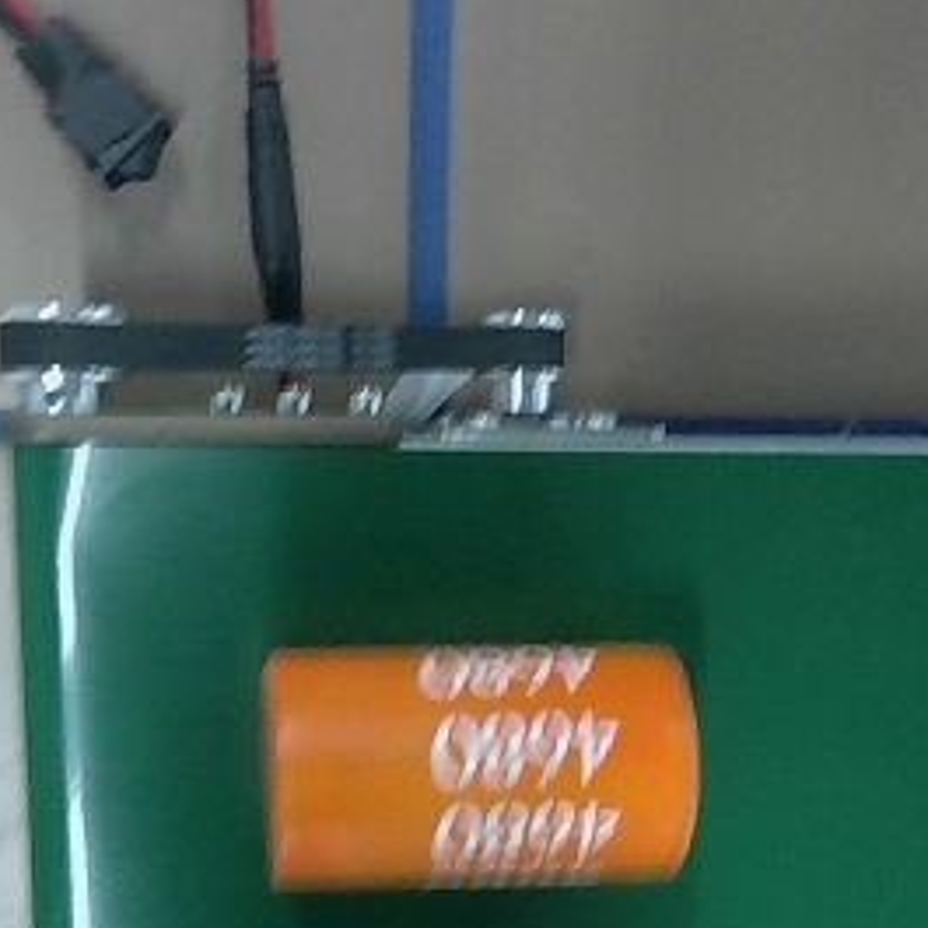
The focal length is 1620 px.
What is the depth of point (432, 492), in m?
0.332
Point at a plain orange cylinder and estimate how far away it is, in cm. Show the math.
Position in the image: (453, 761)
Edge pixels: (268, 770), (699, 762)
Apparent size = √((699 − 268)² + (770 − 762)²) = 431 px
Real size ≈ 8.3 cm
Depth = focal length × real size ÷ apparent size = 1620 × 8.3 ÷ 431 = 31.2 cm
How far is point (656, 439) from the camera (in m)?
0.336
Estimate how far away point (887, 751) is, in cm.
35.1
